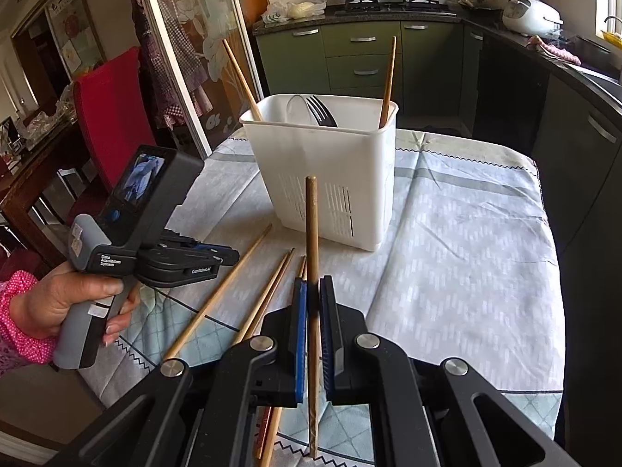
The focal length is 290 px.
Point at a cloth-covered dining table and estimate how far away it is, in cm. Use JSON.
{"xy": [463, 238], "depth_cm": 30.6}
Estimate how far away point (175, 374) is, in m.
0.064
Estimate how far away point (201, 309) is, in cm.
29.9
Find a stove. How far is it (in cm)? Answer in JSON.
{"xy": [361, 7], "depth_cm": 144.5}
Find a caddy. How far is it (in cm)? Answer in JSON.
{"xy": [325, 173], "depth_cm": 25.7}
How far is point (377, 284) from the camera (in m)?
0.290
